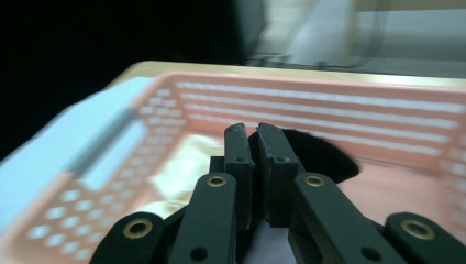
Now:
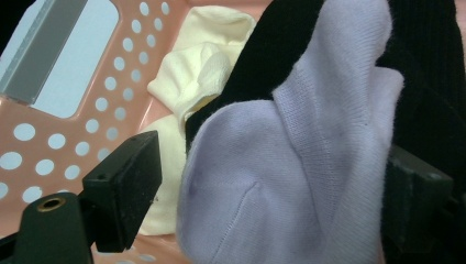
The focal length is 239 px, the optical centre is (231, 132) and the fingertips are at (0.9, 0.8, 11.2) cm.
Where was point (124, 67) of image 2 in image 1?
[139, 164]
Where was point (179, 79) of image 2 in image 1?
[173, 177]
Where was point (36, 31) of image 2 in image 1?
[101, 133]
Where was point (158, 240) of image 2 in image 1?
out of view
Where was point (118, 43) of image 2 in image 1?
[139, 148]
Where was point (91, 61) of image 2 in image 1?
[121, 157]
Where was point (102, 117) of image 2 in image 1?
[116, 194]
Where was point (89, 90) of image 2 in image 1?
[113, 175]
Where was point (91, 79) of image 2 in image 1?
[117, 168]
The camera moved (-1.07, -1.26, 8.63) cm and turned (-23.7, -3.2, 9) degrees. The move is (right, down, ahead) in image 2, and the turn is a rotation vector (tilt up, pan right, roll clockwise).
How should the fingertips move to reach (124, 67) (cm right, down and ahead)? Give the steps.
Match in image 1: (139, 164)
Lens distortion: small
Without the rotation = (139, 164) rotated by (23.7, 3.2, -9) degrees = (151, 77)
Disparity in x = 151 - 124 = 27 px
Pixels from centre = 151 - 231 = -80 px
Depth = (focal length * move right - pixels from centre * move ahead) / disparity = (239 * (-1.07) - (-80) * 8.63) / 27 = (-255.73 - (-690.4)) / 27 = 434.67 / 27 = 16.1 cm
Right of the camera = (x - centre x) * depth / focal length = (124 - 231) * 16.1 / 239 = -7.2 cm
Down from the camera = (y - centre y) * depth / focal length = (67 - 132) * 16.1 / 239 = -4.4 cm
Offset = (right, down, depth) - fingertips = (-7.2, -4.4, 16.1) - (0.9, 0.8, 11.2) = (-8.1, -5.2, 4.9) cm
Would the fingertips close on that exact spot? no
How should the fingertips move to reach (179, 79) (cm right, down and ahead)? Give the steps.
Match in image 1: (173, 177)
Lens distortion: small
Without the rotation = (173, 177) rotated by (23.7, 3.2, -9) degrees = (187, 85)
Disparity in x = 187 - 179 = 8 px, too small to triangulate
Estimated depth: about 16.4 cm
Right of the camera = (x - centre x) * depth / focal length = (179 - 231) * 16.4 / 239 = -3.6 cm
Down from the camera = (y - centre y) * depth / focal length = (79 - 132) * 16.4 / 239 = -3.6 cm
Offset = (right, down, depth) - fingertips = (-3.6, -3.6, 16.4) - (0.9, 0.8, 11.2) = (-4.5, -4.4, 5.2) cm
Would the fingertips close on that exact spot? no
